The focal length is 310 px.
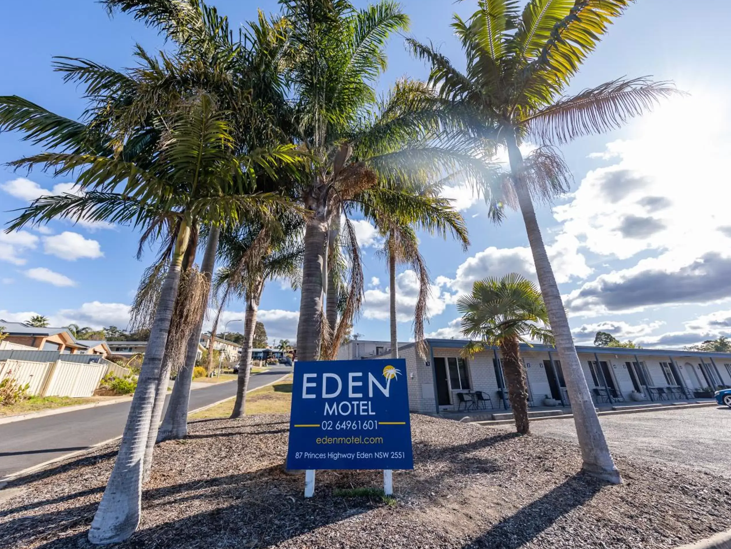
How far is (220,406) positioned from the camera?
47.8 feet

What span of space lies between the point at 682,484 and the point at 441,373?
10.7 meters

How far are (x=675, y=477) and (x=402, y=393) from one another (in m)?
4.60

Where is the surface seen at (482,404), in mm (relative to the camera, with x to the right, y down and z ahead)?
(5473, 6120, 14846)

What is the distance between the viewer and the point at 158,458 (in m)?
5.67

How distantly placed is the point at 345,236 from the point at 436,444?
546 cm

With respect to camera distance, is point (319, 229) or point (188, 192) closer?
point (188, 192)

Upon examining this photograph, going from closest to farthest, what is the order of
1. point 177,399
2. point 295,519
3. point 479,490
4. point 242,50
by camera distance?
point 295,519 → point 479,490 → point 242,50 → point 177,399

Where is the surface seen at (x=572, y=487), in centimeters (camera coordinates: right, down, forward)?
(297, 305, 454)

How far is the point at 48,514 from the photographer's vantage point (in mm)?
3778

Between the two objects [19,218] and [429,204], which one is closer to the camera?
[19,218]

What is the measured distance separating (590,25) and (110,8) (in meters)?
9.17

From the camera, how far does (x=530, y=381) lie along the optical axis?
1651cm

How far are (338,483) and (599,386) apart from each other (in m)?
20.8

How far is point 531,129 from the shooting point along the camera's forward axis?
7.25 metres

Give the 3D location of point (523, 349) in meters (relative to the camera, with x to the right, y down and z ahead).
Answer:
(8.40, 3.97, 16.85)

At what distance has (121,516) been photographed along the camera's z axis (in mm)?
3244

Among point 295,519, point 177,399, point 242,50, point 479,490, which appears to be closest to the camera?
point 295,519

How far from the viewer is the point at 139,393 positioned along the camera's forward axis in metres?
3.67

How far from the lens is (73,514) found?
148 inches

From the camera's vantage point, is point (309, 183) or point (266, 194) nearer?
point (266, 194)

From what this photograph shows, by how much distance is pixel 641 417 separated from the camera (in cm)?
1336

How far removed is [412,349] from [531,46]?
1182 cm
